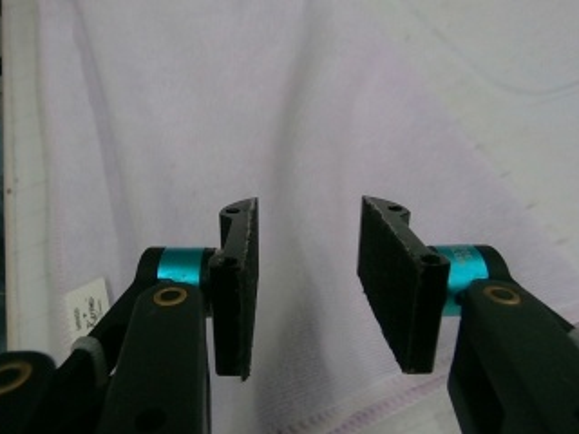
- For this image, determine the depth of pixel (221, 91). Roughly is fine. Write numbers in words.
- two hundred thirty-four millimetres
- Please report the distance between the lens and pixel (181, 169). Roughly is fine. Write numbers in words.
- two hundred five millimetres
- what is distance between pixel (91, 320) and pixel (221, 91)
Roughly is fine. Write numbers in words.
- one hundred forty-six millimetres
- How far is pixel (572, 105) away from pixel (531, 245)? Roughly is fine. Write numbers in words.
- ninety millimetres
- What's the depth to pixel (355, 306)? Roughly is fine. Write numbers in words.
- one hundred sixty-four millimetres
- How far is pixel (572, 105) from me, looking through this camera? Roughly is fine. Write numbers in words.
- two hundred eleven millimetres
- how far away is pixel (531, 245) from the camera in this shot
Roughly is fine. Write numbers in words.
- one hundred seventy-four millimetres
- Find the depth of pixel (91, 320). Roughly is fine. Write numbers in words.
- one hundred sixty-five millimetres
